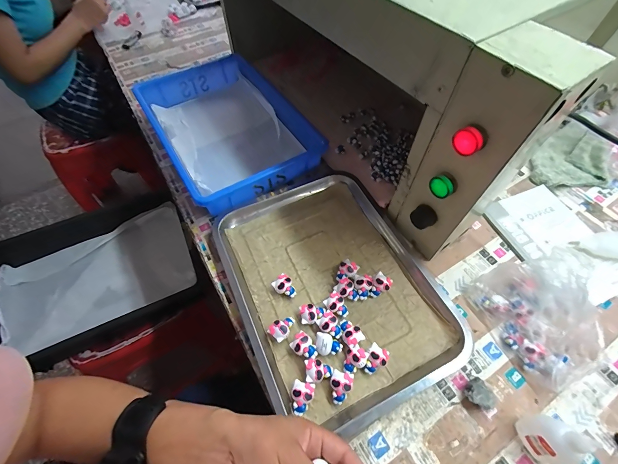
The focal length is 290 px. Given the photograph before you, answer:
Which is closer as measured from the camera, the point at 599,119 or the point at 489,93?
the point at 489,93

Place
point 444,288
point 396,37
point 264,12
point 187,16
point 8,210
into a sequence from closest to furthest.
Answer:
point 396,37
point 444,288
point 264,12
point 187,16
point 8,210

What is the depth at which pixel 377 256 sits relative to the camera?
0.450 metres

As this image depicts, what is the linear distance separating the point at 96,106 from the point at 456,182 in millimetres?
1186

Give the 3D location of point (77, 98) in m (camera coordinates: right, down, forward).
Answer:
(-0.743, -0.427, 0.937)

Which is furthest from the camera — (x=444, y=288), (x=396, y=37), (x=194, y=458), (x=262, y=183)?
(x=262, y=183)

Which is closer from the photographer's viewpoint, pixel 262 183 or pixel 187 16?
pixel 262 183

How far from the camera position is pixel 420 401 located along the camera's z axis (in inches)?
13.94

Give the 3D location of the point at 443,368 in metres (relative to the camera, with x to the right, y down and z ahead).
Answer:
(0.162, 0.165, 0.352)

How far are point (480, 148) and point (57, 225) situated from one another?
2.962ft

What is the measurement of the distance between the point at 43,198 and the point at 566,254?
2.051 m

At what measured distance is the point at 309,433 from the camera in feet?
0.908

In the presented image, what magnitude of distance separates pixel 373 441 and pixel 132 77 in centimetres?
98.4

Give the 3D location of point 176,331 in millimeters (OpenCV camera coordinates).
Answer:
(-396, 295, 871)

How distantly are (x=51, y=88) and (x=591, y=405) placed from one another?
1444mm

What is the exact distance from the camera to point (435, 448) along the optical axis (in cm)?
33.0

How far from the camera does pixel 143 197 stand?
76.7cm

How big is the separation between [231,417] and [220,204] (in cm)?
30.0

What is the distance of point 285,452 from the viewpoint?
242mm

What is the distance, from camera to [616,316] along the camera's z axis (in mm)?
406

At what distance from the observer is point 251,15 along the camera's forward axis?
694 mm

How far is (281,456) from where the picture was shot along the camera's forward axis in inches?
9.45
